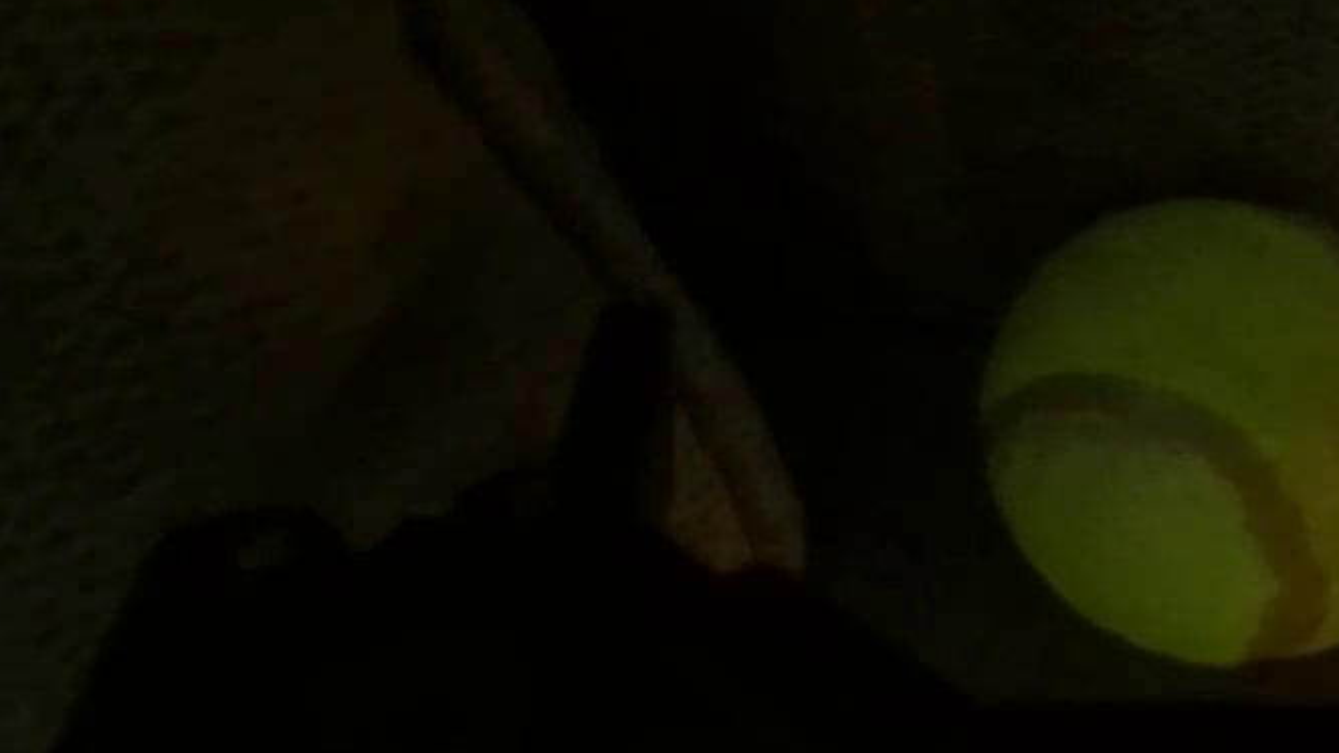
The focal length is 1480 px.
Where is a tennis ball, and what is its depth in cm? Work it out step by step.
Position in the image: (1218, 402)
Edge pixels: (1186, 199), (1253, 659)
Size in pixels = sqrt((1253 - 1186)**2 + (659 - 199)**2) = 465 px
Real size ~ 5.9 cm
Depth = focal length * real size / size in pixels = 1480 * 5.9 / 465 = 18.8 cm
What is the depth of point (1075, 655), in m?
0.216
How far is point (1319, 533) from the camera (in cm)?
17.7
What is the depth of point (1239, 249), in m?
0.187
